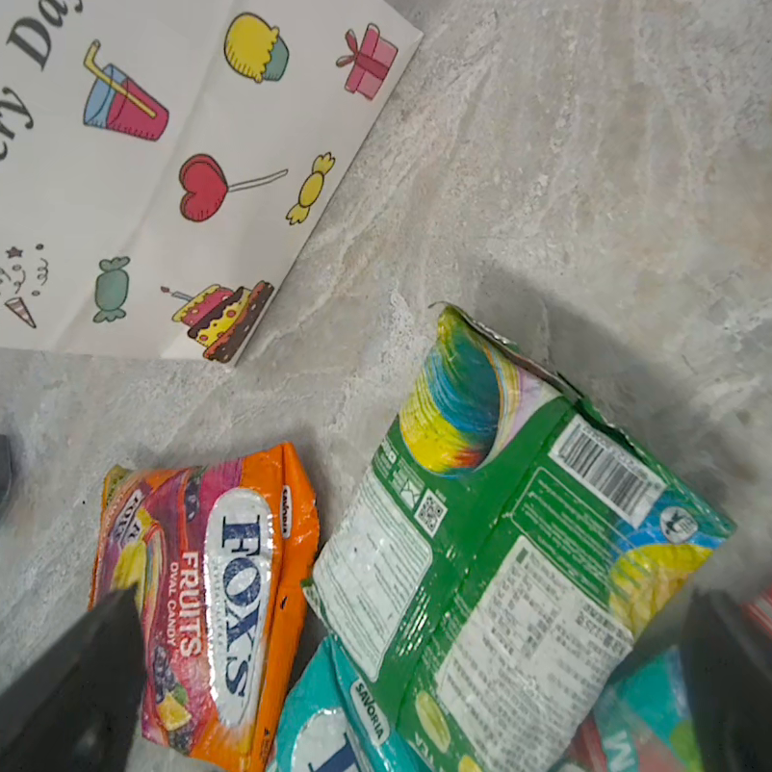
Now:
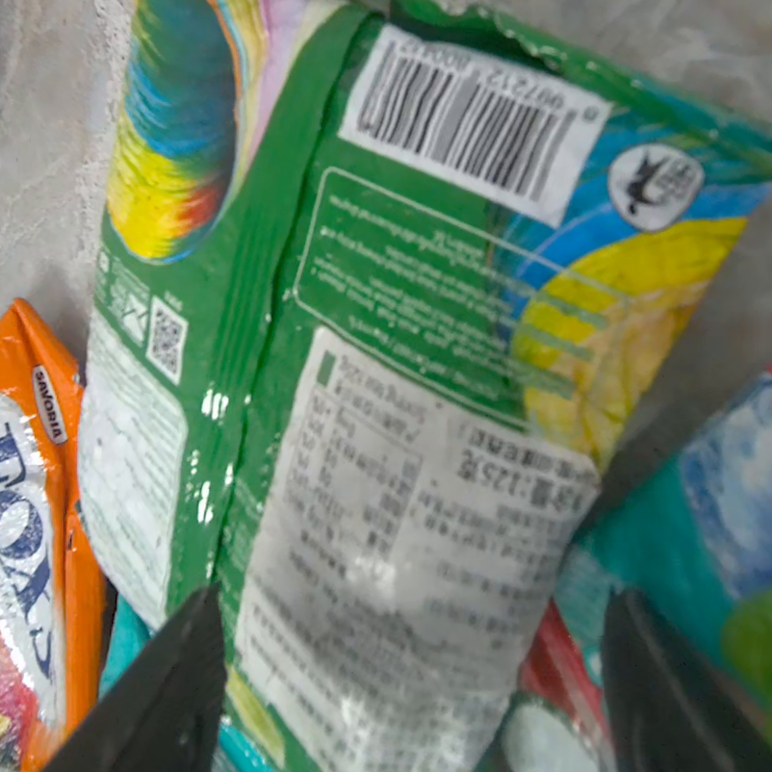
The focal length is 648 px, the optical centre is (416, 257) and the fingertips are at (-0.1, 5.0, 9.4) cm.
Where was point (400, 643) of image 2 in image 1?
[532, 692]
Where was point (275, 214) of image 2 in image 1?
[510, 477]
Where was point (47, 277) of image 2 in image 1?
[300, 430]
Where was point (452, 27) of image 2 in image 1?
[606, 428]
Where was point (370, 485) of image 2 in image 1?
[533, 614]
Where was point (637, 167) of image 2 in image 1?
[672, 515]
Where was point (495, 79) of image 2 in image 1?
[620, 457]
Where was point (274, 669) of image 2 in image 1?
[459, 694]
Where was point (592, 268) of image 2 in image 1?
[647, 550]
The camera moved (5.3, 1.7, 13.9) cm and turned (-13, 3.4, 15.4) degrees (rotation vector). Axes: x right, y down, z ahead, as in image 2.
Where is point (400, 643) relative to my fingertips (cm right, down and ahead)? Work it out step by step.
Match in image 1: (532, 692)
Lens distortion: small, but non-square pixels can throw off triangulation
Estimated depth ≈ 9.3 cm
Right of the camera ≈ -0.2 cm
Down from the camera ≈ 5.2 cm
From the fingertips = (right, down, depth) - fingertips = (-0.2, 5.2, 9.3) - (-0.1, 5.0, 9.4) = (-0.1, 0.2, -0.1) cm
Between the fingers? yes
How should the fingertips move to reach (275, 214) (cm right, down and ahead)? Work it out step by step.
Match in image 1: (510, 477)
Lens distortion: small
Corrected for the turn = (510, 477) rotated by (13, -3.4, -15.4) degrees = (501, 297)
Parallax in x = 501 - 275 = 226 px
Pixels from centre = 501 - 416 = 85 px
Depth = (focal length * move right - pixels from centre * move ahead) / parallax = (648 * 5.3 - 85 * 13.9) / 226 = (3434.4 - 1181.5) / 226 = 2252.9 / 226 = 10.0 cm
Right of the camera = (x - centre x) * depth / focal length = (275 - 416) * 10.0 / 648 = -2.2 cm
Down from the camera = (y - centre y) * depth / focal length = (214 - 257) * 10.0 / 648 = -0.7 cm
From the fingertips = (right, down, depth) - fingertips = (-2.2, -0.7, 10.0) - (-0.1, 5.0, 9.4) = (-2.1, -5.7, 0.6) cm
Between the fingers? no
